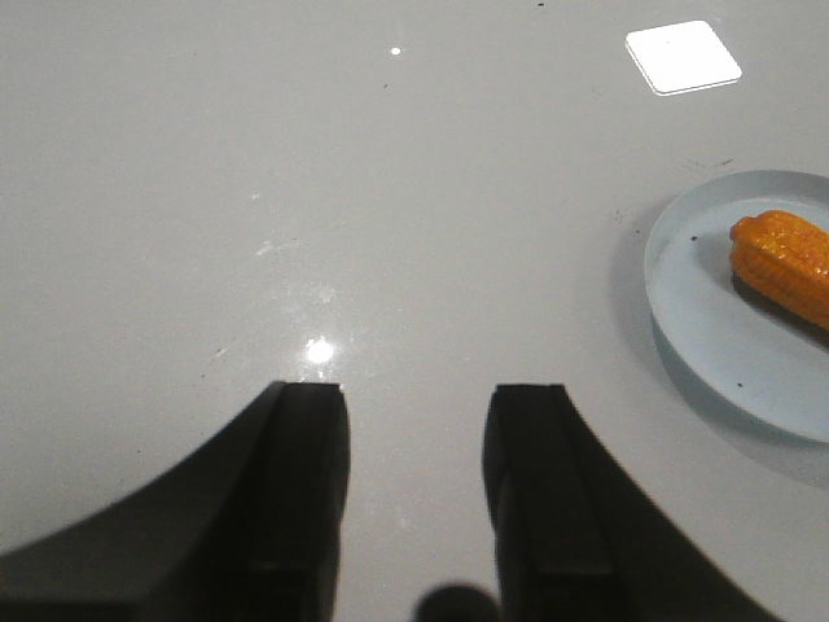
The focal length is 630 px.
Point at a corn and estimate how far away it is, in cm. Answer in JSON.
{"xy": [779, 252], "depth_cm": 36.1}
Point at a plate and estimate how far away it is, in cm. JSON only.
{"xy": [758, 355], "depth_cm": 36.9}
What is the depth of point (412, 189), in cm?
45.2
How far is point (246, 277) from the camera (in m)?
0.42
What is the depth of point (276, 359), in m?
0.38
